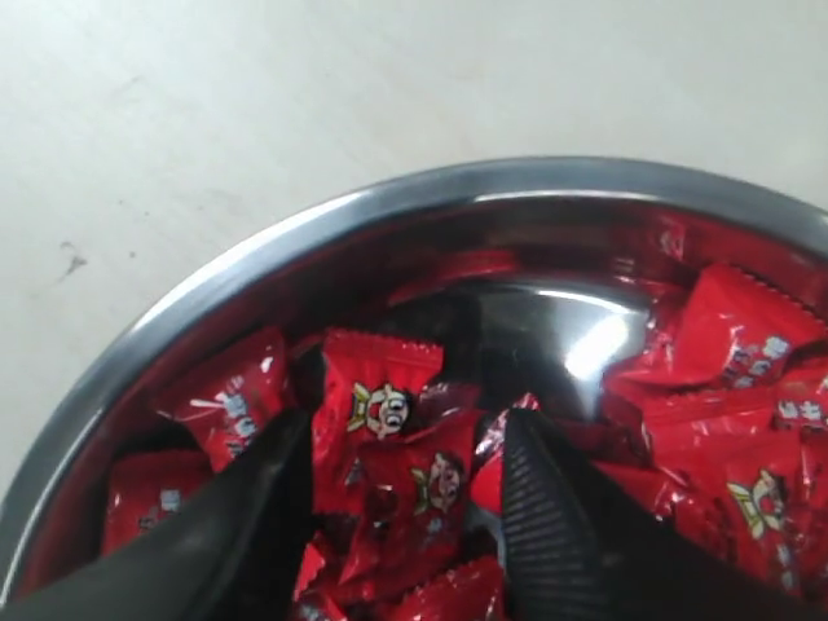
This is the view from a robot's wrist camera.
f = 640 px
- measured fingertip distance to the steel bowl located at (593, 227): 5.7 cm
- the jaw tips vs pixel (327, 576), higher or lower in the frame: higher
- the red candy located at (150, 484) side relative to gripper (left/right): left
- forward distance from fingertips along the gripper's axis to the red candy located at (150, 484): 1.2 cm
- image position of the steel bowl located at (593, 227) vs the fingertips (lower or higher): higher
